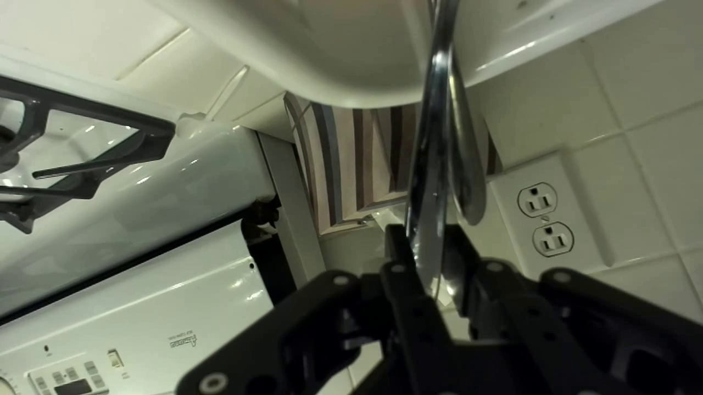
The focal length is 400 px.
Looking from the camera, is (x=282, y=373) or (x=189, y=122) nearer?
(x=282, y=373)

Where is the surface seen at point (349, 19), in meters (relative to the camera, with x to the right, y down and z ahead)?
(-0.002, -0.062, 0.138)

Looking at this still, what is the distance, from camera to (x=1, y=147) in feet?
1.14

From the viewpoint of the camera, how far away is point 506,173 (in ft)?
1.31

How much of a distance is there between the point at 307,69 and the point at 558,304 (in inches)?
4.07

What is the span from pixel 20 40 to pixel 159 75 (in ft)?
0.27

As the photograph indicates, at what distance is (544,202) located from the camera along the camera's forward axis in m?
0.38

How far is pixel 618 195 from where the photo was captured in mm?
357

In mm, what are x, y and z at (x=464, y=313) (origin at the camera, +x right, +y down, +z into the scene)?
(38, 38, 137)

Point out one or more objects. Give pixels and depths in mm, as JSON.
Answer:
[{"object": "fork handle", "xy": [431, 165], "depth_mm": 151}]

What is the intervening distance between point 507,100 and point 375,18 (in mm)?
293

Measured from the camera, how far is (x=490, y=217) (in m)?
0.41

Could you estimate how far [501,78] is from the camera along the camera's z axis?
1.320 feet

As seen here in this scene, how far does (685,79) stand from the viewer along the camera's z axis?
0.34 metres

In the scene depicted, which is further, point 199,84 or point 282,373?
point 199,84

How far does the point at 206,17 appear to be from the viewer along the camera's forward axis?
0.10m

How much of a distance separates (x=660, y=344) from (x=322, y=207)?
260 mm

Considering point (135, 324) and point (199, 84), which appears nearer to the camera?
point (199, 84)
